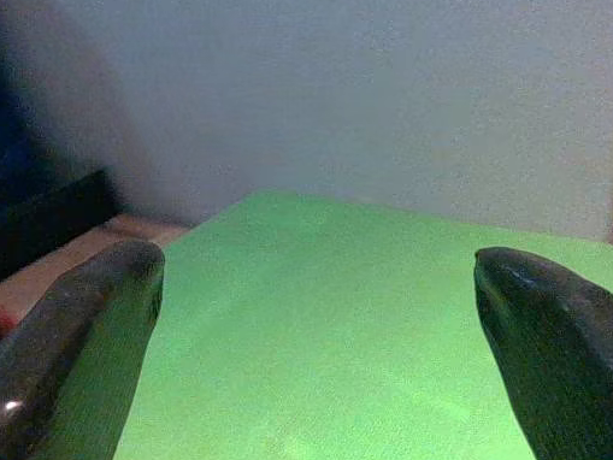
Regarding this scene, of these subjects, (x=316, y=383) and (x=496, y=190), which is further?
(x=496, y=190)

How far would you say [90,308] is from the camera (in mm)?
69

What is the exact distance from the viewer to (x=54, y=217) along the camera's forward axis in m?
0.858

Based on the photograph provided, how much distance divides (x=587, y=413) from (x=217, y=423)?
1.167 ft

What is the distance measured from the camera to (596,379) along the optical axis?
0.219ft

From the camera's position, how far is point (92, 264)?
0.263 ft

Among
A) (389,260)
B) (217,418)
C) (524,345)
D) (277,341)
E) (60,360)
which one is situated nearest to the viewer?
(60,360)

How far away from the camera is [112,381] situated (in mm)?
76

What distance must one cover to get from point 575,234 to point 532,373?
0.539 m

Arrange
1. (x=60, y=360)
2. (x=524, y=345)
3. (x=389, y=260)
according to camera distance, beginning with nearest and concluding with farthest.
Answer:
(x=60, y=360)
(x=524, y=345)
(x=389, y=260)

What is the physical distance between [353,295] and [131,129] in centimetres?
57.6

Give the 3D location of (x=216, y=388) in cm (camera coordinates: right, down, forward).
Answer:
(-7.7, 13.6, 41.4)

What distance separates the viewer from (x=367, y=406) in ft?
1.261

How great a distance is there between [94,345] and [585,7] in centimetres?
52.1

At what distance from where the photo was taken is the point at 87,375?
66mm

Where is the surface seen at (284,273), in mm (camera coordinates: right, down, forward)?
(-25, 52, 561)

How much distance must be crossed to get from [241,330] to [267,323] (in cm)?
2.7

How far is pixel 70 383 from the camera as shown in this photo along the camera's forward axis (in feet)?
0.201

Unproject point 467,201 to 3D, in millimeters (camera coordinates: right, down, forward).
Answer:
(196, -34, 602)

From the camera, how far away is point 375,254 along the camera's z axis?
578 mm

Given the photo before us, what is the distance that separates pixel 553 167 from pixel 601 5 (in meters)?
0.162

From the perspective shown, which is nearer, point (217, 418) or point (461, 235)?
point (217, 418)
